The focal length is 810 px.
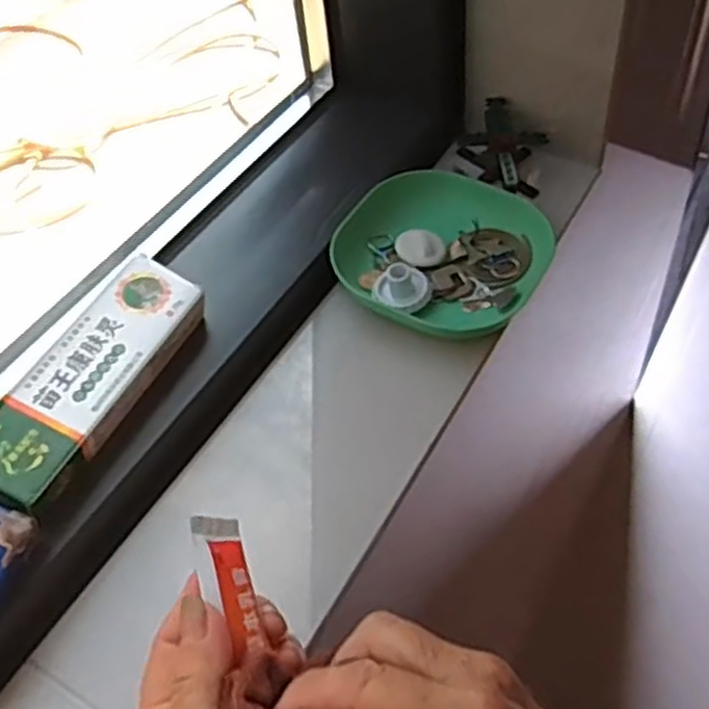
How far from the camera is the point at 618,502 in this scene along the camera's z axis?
1.511 metres

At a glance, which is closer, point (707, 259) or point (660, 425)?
point (660, 425)

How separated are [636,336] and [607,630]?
0.542 metres

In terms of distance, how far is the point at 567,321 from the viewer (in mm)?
1528

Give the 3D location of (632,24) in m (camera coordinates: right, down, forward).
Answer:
(0.653, -0.776, 1.821)

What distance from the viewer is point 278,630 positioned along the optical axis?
33.2 cm

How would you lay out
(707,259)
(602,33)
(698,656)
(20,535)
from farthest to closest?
(707,259) > (698,656) > (602,33) > (20,535)

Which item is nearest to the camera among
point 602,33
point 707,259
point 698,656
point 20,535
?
point 20,535

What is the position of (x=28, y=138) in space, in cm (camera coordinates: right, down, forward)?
(-104.9, -70.0, 257.4)

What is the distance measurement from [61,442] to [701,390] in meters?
1.451

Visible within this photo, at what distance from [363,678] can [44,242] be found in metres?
2.292

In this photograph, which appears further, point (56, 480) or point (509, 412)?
point (509, 412)

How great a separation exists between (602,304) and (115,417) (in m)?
1.234

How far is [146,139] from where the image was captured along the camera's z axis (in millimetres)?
2528

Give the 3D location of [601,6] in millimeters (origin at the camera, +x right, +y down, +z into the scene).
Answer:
(159, -224, 498)

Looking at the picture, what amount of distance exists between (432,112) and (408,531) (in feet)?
3.893

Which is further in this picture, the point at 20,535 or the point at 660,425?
the point at 660,425

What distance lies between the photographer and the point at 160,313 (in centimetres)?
42.9

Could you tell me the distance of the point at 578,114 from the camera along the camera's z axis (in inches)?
21.70

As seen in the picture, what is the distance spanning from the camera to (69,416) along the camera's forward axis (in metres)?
0.393

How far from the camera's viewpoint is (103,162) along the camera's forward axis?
253.1 cm

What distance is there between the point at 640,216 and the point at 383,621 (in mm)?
1284

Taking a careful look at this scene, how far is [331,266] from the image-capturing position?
488mm
